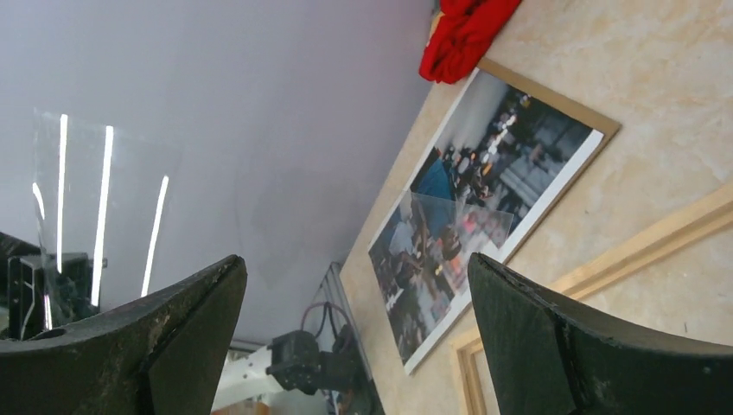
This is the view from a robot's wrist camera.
I need to know: is pixel (130, 283) over 50 centimeters from the camera?
A) Yes
B) No
Answer: A)
What's the camera's distance to pixel (501, 270)?
A) 12.2 centimeters
B) 7.5 centimeters
Answer: A)
depth from camera for pixel (691, 348)
A) 2.8 centimeters
B) 13.2 centimeters
C) 6.1 centimeters
Answer: C)
How far does the camera sit from pixel (424, 272)?
A) 121.7 centimeters
B) 57.1 centimeters
C) 26.8 centimeters
D) 12.5 centimeters
Answer: B)
dist pixel (596, 364) to pixel (545, 131)?
A) 42.6 centimeters
B) 22.2 centimeters
C) 11.6 centimeters
Answer: A)
From the camera's point of view, how much farther is pixel (545, 131) than pixel (596, 364)?
A) 167.4 centimeters
B) 78.9 centimeters
C) 37.2 centimeters
Answer: C)
Find the depth of pixel (133, 215).
A) 76.0 centimeters
B) 141.7 centimeters
C) 40.7 centimeters
D) 264.5 centimeters
Answer: A)
